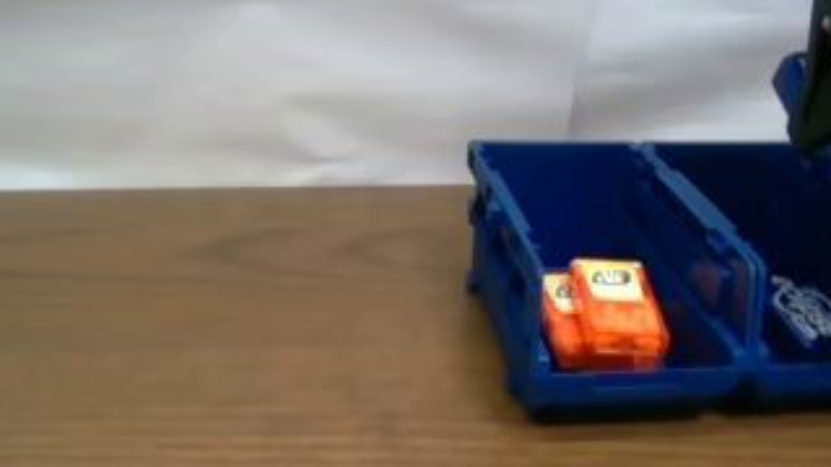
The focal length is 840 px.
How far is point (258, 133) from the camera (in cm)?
57.9
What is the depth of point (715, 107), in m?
0.595
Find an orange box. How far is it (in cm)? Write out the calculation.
Location: (621, 323)
Endpoints: (581, 319), (658, 306)
Size in the image = √((658 − 581)² + (319 − 306)²) = 78 px
Real size ≈ 3.7 cm
Depth = focal length × real size ÷ size in the image = 840 × 3.7 ÷ 78 = 39.8 cm
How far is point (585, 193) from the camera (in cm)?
47.6
